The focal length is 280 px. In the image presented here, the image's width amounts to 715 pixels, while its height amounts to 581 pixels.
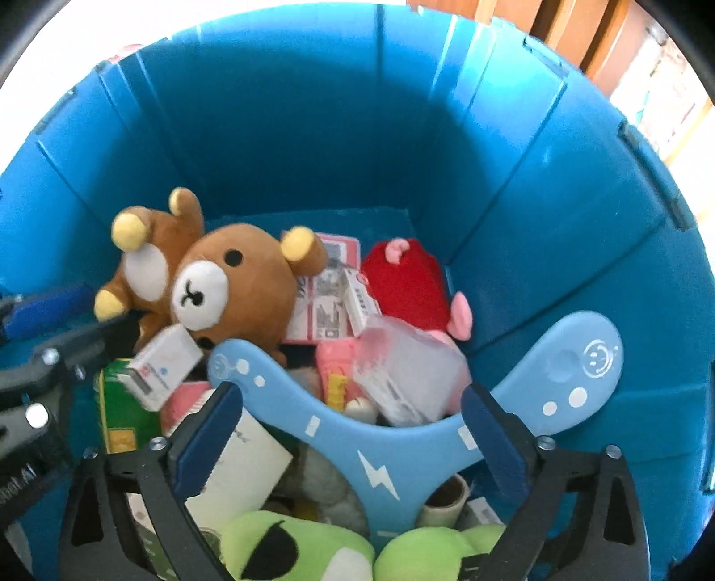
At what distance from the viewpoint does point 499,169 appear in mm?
177

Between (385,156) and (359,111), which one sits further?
(385,156)

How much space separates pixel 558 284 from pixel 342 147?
26.4 cm

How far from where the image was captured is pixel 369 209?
382 millimetres

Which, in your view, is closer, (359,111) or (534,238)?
(534,238)

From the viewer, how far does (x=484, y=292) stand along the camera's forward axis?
218 millimetres

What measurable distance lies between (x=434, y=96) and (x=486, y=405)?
0.944 feet

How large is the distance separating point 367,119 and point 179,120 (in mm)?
209

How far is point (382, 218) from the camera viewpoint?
377mm

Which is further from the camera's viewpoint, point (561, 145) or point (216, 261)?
point (216, 261)

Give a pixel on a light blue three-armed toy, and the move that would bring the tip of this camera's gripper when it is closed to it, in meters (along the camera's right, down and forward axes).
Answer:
(370, 452), offset (0.010, 0.049, 0.015)

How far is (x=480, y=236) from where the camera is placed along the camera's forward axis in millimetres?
218

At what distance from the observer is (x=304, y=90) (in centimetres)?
20.8

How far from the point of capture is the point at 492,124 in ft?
0.56

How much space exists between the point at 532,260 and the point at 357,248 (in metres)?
0.18

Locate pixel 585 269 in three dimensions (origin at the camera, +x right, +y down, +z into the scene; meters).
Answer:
(0.130, -0.020, 0.112)

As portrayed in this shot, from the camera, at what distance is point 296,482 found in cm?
16.6

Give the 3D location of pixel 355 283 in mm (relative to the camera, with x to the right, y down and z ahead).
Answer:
(3, -21, 255)
